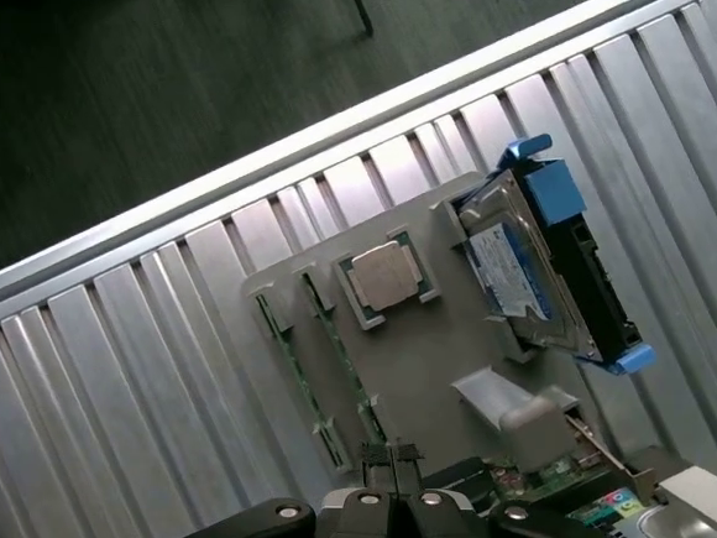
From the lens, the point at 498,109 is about 15.2 inches away.
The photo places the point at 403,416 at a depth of 14.5 inches.
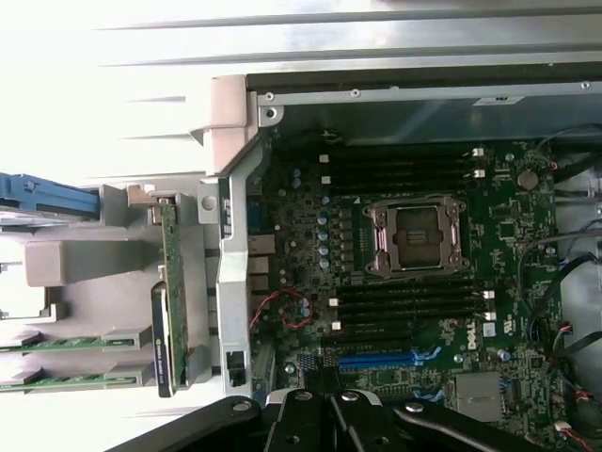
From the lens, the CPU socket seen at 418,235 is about 14.1 inches away.
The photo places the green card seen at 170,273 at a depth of 11.9 inches.
